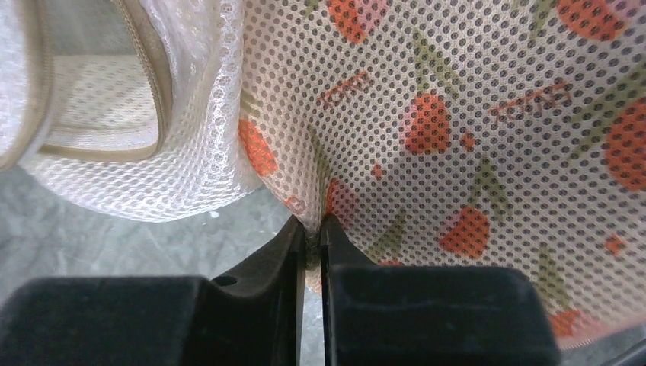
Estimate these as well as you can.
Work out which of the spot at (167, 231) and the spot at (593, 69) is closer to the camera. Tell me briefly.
The spot at (593, 69), by the look of it.
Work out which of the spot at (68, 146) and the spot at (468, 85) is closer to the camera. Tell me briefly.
The spot at (468, 85), by the look of it.
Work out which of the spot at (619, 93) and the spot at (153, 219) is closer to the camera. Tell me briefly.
The spot at (619, 93), by the look of it.
